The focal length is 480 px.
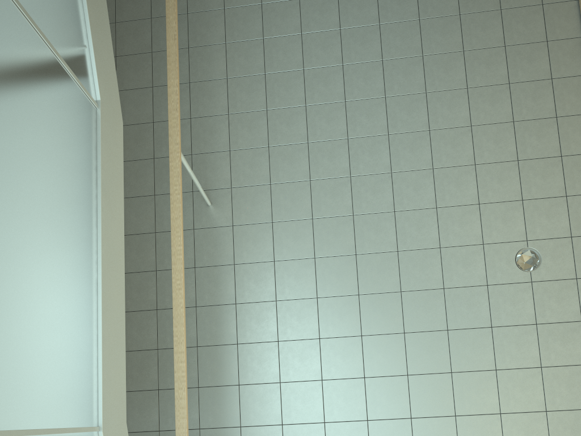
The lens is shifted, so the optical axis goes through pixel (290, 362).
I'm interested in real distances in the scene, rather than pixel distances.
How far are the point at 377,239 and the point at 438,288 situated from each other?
1.99ft

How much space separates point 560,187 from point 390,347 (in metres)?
1.78

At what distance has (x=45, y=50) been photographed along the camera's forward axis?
1881mm

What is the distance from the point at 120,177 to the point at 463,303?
99.8 inches

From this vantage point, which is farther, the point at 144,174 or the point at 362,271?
the point at 144,174

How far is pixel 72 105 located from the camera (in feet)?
6.78

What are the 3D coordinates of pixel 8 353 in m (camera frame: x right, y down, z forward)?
(-0.91, -0.03, 1.56)

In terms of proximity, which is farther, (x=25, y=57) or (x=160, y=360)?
(x=160, y=360)

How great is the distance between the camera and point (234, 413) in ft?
12.2

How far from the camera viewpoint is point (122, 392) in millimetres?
2337

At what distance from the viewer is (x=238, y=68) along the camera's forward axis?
13.3ft

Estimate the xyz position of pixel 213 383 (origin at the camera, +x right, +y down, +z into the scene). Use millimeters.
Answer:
(-605, 165, 3768)

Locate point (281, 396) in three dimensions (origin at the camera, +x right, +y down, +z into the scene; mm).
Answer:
(-72, 263, 3709)

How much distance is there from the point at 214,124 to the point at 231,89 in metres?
0.33

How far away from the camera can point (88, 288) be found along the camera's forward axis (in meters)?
2.11

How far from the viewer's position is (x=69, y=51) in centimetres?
207

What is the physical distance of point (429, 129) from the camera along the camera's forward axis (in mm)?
3833

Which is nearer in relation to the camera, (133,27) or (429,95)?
(429,95)

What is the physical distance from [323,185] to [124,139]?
1742mm

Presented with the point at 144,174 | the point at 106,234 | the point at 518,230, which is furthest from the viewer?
the point at 144,174

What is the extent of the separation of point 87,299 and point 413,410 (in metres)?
2.43

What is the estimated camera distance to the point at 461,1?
12.9ft

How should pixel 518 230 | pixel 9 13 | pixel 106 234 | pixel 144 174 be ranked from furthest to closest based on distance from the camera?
pixel 144 174 → pixel 518 230 → pixel 106 234 → pixel 9 13
